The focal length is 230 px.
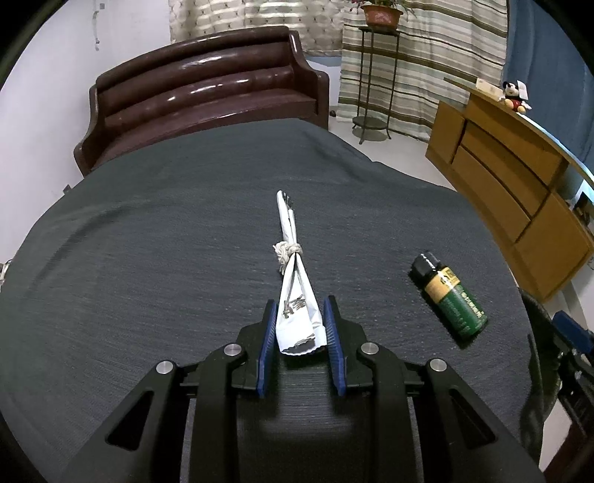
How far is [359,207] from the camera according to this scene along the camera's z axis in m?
0.196

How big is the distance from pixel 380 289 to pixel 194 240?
0.149 metres

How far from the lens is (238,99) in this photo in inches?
53.82

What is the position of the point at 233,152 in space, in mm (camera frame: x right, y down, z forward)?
(-98, -144, 302)

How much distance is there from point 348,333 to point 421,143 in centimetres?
204.6

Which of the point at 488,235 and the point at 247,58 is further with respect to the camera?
the point at 247,58

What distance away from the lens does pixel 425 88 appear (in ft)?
4.118

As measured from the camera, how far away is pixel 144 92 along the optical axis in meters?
1.132

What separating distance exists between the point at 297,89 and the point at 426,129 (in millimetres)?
1124

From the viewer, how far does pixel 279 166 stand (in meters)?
0.274

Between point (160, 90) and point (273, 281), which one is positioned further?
point (160, 90)

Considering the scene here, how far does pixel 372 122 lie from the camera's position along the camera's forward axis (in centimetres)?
151.6

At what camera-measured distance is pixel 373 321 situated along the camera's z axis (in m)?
0.131

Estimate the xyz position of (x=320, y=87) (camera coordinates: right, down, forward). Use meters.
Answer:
(0.130, -1.098, 1.245)

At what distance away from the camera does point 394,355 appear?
71 millimetres

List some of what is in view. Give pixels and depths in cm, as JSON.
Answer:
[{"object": "dark grey tablecloth", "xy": [148, 260], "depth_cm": 16.2}, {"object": "white knotted wrapper", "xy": [293, 282], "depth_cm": 12.6}, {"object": "green bottle", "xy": [451, 293], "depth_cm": 12.1}, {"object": "brown leather sofa", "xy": [208, 100], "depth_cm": 135.5}]

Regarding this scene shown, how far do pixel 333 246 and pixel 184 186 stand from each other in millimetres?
191

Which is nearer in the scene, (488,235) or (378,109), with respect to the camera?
(488,235)
